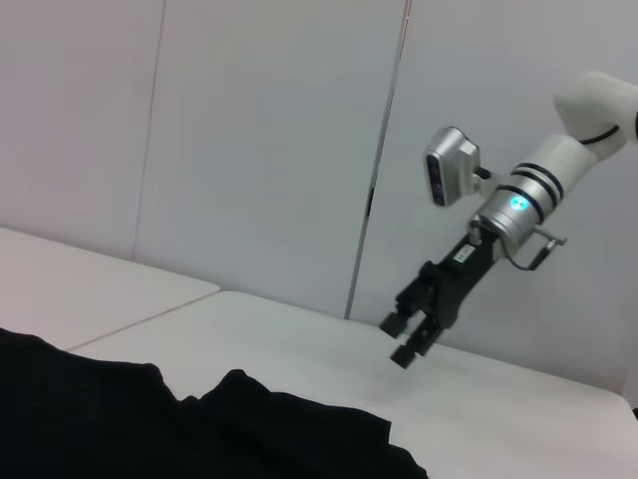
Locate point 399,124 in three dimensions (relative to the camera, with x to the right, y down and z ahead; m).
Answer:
(0.117, -0.160, 0.821)

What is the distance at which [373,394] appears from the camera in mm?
624

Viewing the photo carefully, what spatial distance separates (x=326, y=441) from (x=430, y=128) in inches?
18.62

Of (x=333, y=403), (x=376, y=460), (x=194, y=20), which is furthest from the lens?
(x=194, y=20)

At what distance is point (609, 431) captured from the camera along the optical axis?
2.074 feet

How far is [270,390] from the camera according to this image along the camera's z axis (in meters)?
0.59

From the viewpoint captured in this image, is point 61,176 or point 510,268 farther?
point 61,176

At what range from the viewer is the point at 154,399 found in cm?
50.6

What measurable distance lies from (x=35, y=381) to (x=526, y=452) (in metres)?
0.43

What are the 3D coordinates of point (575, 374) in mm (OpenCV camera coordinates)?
(336, 168, 782)

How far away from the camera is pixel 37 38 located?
96.8 cm

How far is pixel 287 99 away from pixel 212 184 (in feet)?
0.56

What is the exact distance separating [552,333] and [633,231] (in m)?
0.16

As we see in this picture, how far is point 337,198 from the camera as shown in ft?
2.83

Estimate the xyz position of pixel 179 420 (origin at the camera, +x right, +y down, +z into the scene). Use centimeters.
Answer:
(-10.4, 13.9, 47.9)

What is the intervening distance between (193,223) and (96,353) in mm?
357

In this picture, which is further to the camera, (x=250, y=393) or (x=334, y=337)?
(x=334, y=337)

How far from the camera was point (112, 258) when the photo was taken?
0.97m

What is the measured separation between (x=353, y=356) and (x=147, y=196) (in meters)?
0.44

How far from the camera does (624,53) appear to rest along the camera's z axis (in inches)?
28.68

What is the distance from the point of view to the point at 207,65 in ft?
2.93

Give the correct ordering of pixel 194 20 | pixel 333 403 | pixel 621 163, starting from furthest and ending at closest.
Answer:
pixel 194 20, pixel 621 163, pixel 333 403
